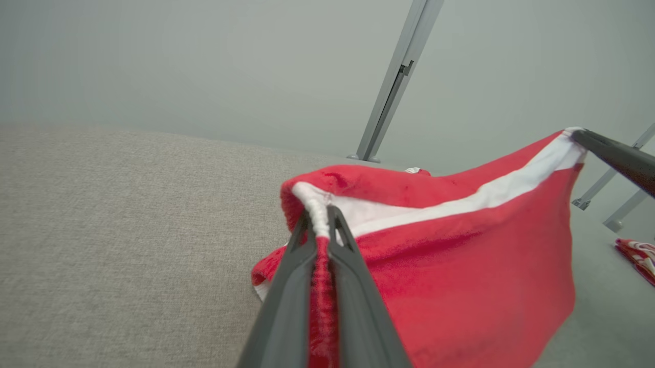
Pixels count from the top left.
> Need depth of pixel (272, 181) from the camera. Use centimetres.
The camera is 28.8 cm from pixel (272, 181).
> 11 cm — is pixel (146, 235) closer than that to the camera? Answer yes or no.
no
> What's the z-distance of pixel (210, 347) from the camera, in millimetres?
140 mm or so.
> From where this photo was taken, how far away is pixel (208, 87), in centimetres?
Roughly 53.2 cm from the viewpoint.
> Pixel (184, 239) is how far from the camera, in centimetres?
Maybe 19.2 cm.
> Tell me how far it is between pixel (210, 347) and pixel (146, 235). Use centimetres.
The distance is about 10.1 cm.
